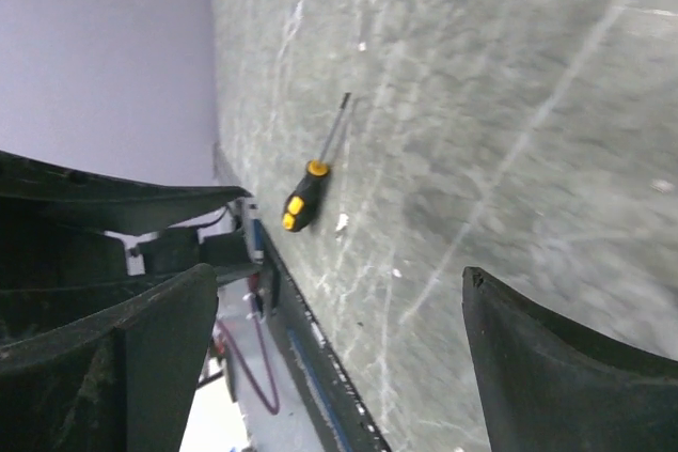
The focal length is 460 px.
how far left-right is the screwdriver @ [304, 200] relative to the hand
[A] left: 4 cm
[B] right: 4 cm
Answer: [A] left: 4 cm
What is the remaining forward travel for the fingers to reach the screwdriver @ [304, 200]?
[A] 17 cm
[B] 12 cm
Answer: [A] 17 cm
